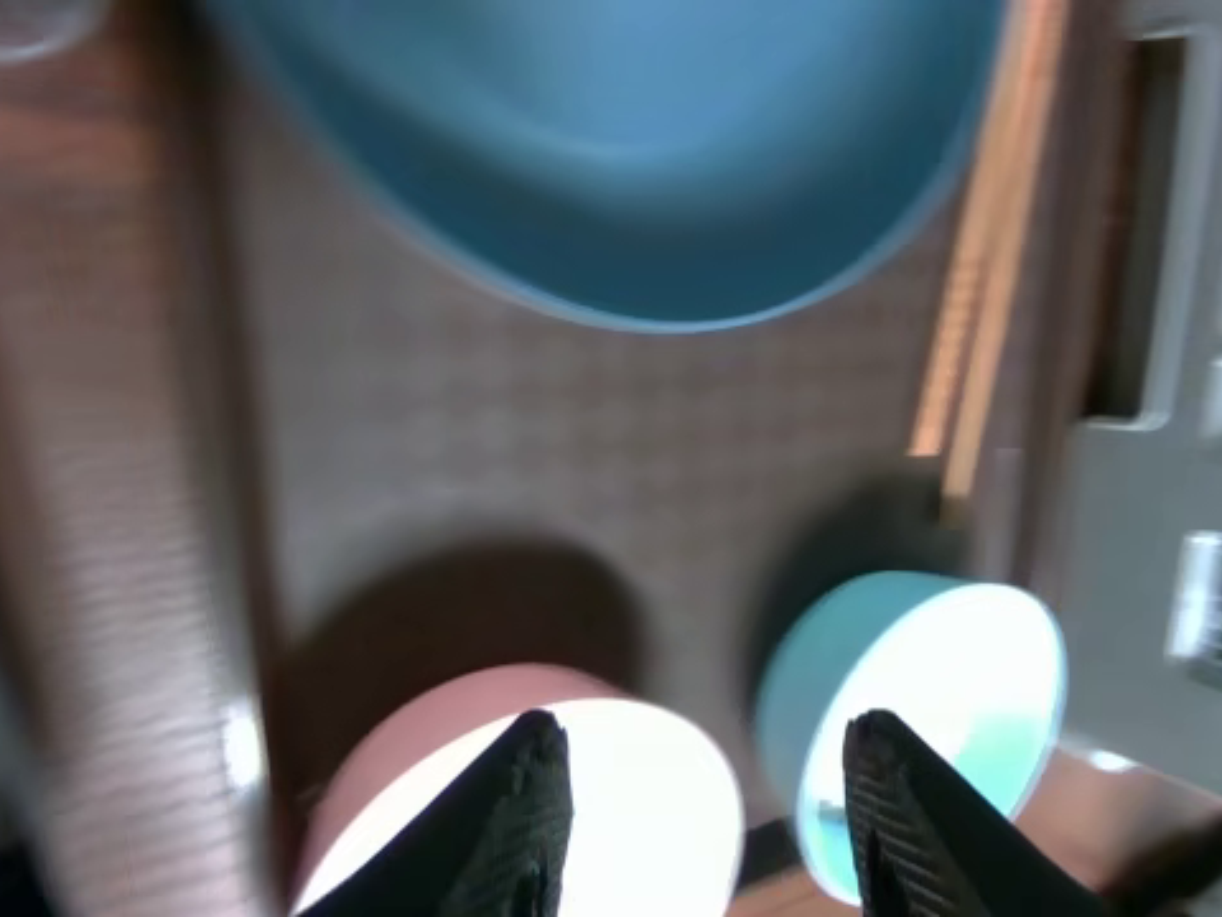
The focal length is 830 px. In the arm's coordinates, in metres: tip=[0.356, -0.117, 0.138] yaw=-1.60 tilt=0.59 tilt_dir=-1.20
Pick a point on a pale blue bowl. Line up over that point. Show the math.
Pale blue bowl: pixel (935, 648)
Spot straight below the gripper: (403, 475)
Gap right in the picture ≈ 0.186 m
Gap up in the picture ≈ -0.088 m
Picture right, in the arm's axes = (cos(yaw), sin(yaw)) = (cos(-1.60), sin(-1.60)) = (-0.029, -1.000)
Picture up, in the arm's axes = (-sin(yaw), cos(yaw)) = (1.000, -0.029)
Move = gap right × picture right + gap up × picture up = 0.186 × (-0.029, -1.000) + (-0.088) × (1.000, -0.029) = (-0.093, -0.183) m
New position = tip + move = (0.356, -0.117) + (-0.093, -0.183) = (0.263, -0.300) m
Length of the move = √((-0.093)² + (-0.183)²) = 0.205 m
Lined up before the move (within 0.02 m)? 0.205 ≥ 0.02, so no
